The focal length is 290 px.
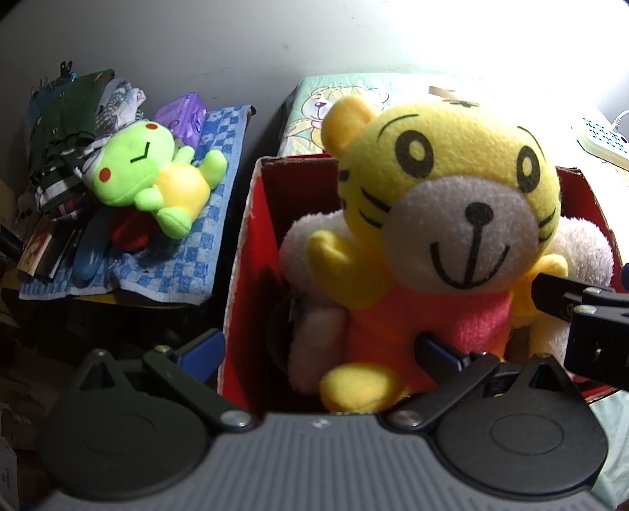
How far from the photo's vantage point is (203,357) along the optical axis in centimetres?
10.9

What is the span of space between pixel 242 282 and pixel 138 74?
68.3cm

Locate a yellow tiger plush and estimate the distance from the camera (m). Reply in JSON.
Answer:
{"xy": [444, 220], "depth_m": 0.103}

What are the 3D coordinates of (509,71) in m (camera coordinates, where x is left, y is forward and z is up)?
(-0.407, 0.439, 0.417)

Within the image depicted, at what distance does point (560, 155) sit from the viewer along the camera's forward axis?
360mm

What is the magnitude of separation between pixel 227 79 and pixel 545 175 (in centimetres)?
65.4

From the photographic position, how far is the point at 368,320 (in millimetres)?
137

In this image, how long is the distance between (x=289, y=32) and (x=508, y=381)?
2.047ft

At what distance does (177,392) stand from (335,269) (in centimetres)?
7.7

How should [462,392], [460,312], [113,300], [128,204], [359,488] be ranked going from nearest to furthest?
[359,488], [462,392], [460,312], [128,204], [113,300]

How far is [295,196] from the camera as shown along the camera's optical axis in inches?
9.41

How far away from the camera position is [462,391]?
0.068 metres

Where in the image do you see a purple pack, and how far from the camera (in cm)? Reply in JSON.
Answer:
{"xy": [185, 114], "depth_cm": 42.9}

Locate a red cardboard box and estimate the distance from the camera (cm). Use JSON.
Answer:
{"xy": [252, 252], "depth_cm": 19.5}

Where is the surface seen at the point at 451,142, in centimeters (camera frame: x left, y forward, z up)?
(-5.1, 10.2, 4.8)

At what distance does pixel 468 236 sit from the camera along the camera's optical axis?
0.104 metres

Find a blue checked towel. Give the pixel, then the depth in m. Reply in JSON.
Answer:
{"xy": [185, 252], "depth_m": 0.365}

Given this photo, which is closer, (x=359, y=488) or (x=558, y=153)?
(x=359, y=488)

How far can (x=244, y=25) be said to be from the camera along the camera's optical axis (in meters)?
0.421

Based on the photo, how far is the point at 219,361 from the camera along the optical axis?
0.405 ft

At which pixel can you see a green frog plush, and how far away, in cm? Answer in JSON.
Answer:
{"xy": [153, 177], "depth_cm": 32.0}

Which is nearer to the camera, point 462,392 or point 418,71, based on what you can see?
point 462,392
